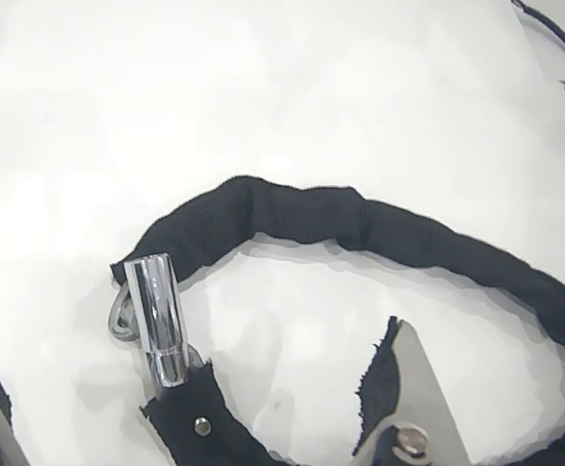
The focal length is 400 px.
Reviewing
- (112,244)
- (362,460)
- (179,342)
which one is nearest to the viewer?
(362,460)

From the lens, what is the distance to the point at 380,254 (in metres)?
0.21

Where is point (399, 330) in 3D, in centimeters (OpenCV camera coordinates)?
(3.1, 2.7, 11.6)

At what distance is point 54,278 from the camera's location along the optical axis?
0.540ft

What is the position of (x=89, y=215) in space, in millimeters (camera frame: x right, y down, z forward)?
(-92, -10, 181)

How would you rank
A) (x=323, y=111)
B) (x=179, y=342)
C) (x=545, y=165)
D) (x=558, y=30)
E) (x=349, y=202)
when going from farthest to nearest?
(x=558, y=30) > (x=545, y=165) > (x=323, y=111) > (x=349, y=202) > (x=179, y=342)

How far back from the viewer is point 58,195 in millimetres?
180

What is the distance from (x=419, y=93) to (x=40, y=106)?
0.21 metres

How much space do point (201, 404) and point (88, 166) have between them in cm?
13.0

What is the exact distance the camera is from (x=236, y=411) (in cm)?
16.7

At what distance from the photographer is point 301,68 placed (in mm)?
249

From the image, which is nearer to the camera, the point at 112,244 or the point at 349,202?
the point at 112,244

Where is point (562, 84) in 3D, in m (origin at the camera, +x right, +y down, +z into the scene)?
(0.434, -0.230, 0.768)

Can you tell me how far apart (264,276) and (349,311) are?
0.143ft

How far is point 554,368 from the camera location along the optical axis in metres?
0.22

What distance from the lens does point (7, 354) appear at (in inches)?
5.73

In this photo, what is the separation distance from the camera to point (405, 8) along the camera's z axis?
28.7cm

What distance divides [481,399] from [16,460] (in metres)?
0.20

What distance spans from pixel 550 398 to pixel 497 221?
0.299 ft

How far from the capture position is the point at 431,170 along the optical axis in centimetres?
24.4

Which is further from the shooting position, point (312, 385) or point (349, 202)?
point (349, 202)

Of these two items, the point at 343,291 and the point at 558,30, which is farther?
the point at 558,30

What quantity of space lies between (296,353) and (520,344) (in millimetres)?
112
